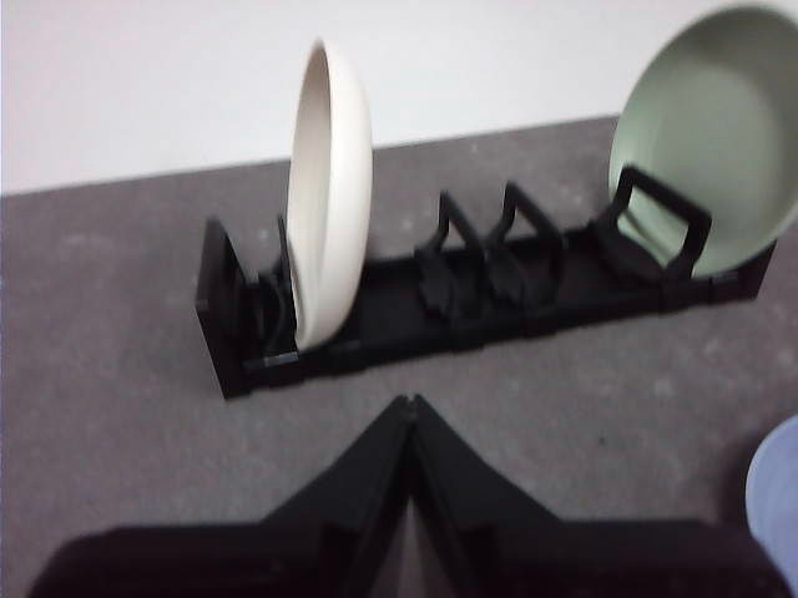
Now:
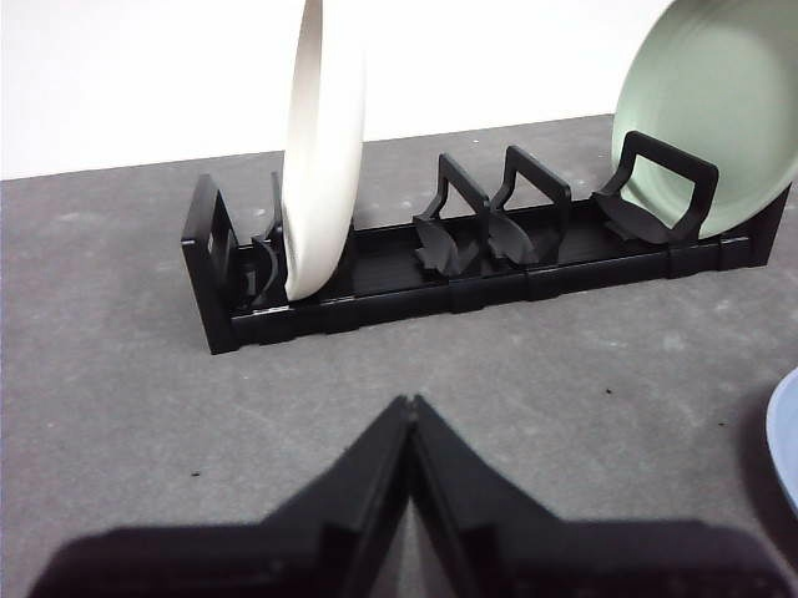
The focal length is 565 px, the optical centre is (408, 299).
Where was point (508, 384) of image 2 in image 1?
[507, 433]
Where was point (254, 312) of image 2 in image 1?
[265, 358]
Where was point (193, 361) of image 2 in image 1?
[208, 409]
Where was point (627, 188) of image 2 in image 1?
[624, 216]
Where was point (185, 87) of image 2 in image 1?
[184, 101]
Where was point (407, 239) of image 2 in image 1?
[408, 270]
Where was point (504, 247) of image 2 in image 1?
[503, 285]
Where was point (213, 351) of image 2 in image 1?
[226, 397]
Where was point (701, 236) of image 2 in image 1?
[693, 275]
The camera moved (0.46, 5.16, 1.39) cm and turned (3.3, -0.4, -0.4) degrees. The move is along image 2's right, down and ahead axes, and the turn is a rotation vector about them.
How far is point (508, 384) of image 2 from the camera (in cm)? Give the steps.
In image 1: (507, 433)
Lens distortion: small
With the camera's turn undone = (507, 433) rotated by (-3.3, 0.4, 0.4) degrees = (512, 469)
Disparity in y = 469 - 384 = 85 px
Pixels from centre = 469 - 299 = 170 px
Depth = (focal length * move down - pixels from centre * move ahead) / disparity = (565 * 5.16 - 170 * 1.39) / 85 = (2915.4 - 236.3) / 85 = 2679.1 / 85 = 31.5 cm
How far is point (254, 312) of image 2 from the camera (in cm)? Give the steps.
In image 1: (265, 358)
Lens distortion: small
With the camera's turn undone = (265, 358) rotated by (-3.3, 0.4, 0.4) degrees = (268, 390)
Disparity in y = 390 - 312 = 78 px
Pixels from centre = 390 - 299 = 91 px
Depth = (focal length * move down - pixels from centre * move ahead) / disparity = (565 * 5.16 - 91 * 1.39) / 78 = (2915.4 - 126.49) / 78 = 2788.91 / 78 = 35.8 cm
